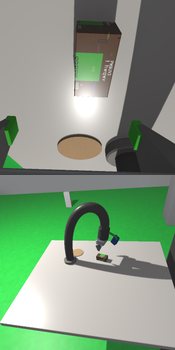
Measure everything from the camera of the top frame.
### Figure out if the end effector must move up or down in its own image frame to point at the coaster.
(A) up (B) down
(B)

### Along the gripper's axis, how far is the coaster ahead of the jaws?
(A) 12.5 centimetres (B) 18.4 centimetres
(A)

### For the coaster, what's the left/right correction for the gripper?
right: 0.7 centimetres

